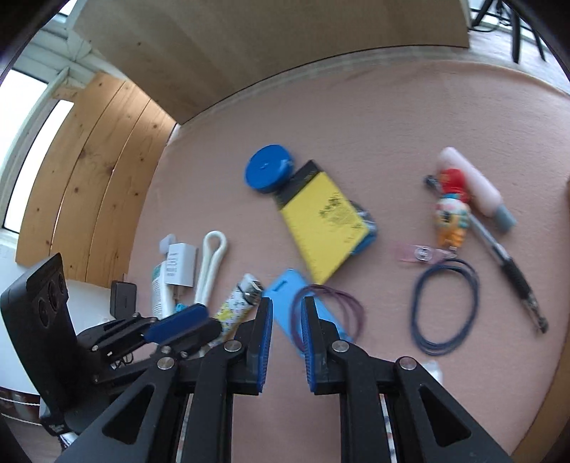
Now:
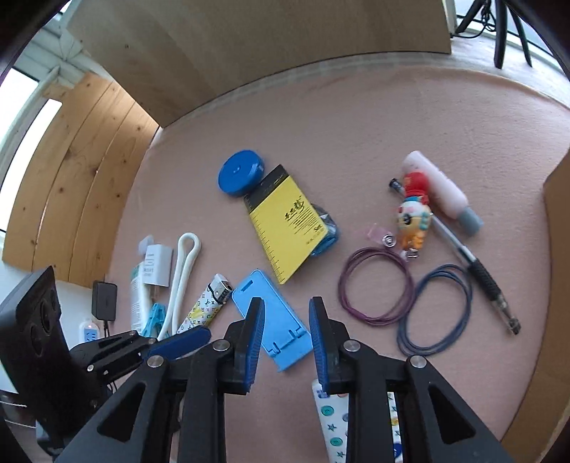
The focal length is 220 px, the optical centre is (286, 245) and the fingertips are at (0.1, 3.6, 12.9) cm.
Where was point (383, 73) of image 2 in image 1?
[408, 67]
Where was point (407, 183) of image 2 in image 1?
[444, 180]
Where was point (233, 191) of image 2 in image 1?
[262, 187]
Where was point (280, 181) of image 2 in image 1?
[312, 176]
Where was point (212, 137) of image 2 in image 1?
[235, 132]
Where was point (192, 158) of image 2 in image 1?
[215, 154]
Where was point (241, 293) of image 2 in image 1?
[273, 294]
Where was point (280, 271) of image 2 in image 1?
[316, 270]
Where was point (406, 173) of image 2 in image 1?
[442, 169]
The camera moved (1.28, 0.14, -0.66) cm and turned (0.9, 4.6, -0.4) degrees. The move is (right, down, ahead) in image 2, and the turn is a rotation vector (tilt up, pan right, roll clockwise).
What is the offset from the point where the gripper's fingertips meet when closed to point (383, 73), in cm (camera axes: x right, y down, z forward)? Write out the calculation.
Match in image 1: (408, 67)
Lens distortion: too large to triangulate
Estimated depth ≈ 17.1 cm
Right of the camera ≈ 10.9 cm
Down from the camera ≈ -19.3 cm
From the fingertips = (right, down, depth) − fingertips = (10.9, -19.3, 17.1) − (0.1, 3.6, 12.9) = (10.8, -22.9, 4.2) cm
Is that point where the fingertips would close? no
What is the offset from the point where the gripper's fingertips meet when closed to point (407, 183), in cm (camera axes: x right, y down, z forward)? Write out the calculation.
Match in image 1: (444, 180)
Lens distortion: too large to triangulate
Estimated depth ≈ 11.7 cm
Right of the camera ≈ 7.4 cm
Down from the camera ≈ -3.8 cm
From the fingertips = (right, down, depth) − fingertips = (7.4, -3.8, 11.7) − (0.1, 3.6, 12.9) = (7.3, -7.4, -1.2) cm
Is that point where the fingertips would close? no
